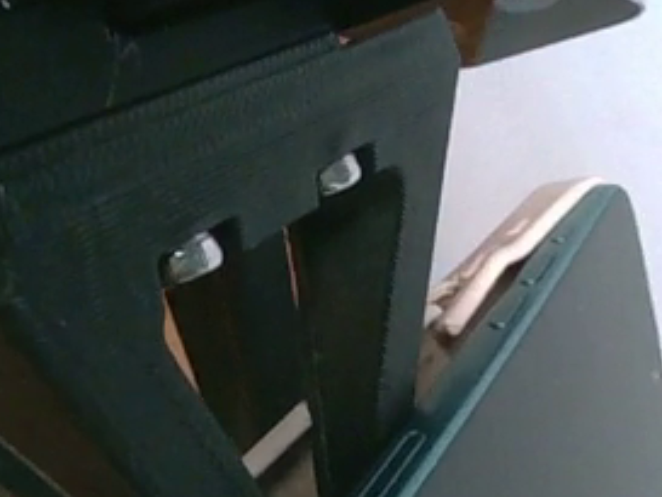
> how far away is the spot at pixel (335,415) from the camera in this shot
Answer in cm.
About 11.5 centimetres
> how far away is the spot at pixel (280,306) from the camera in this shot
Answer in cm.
About 13.2 centimetres
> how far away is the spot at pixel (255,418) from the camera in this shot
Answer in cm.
About 12.8 centimetres
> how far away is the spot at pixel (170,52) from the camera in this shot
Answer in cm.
About 8.1 centimetres
